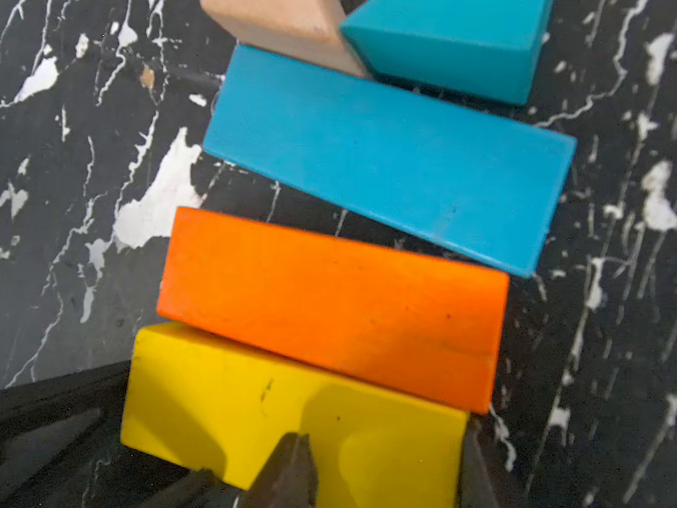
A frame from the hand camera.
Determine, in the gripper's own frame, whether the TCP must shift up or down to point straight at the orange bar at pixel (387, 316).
Up
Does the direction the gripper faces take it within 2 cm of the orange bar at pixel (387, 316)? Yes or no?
No
